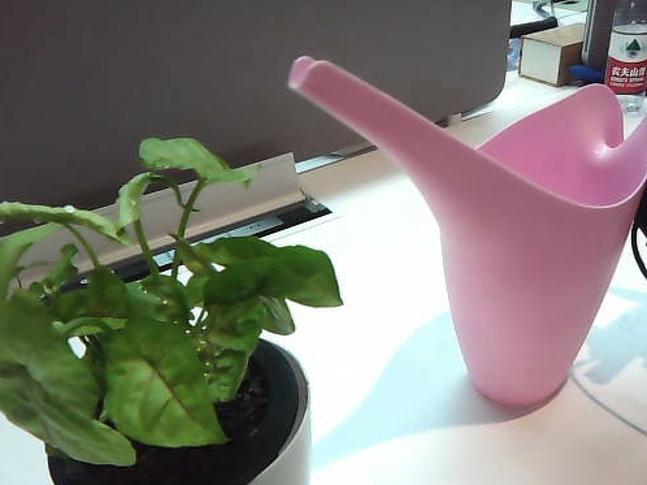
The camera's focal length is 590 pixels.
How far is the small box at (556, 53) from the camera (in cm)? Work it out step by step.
Actual span ≈ 11.6 cm
Edges: (521, 51), (580, 55)
Span in pixels = √((580 - 521)² + (55 - 51)²) = 59 px
Distance = focal length × actual span / span in pixels = 590 × 11.6 / 59 = 116.0 cm
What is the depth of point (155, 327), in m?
0.237
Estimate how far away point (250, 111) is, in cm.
77.5
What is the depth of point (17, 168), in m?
0.660
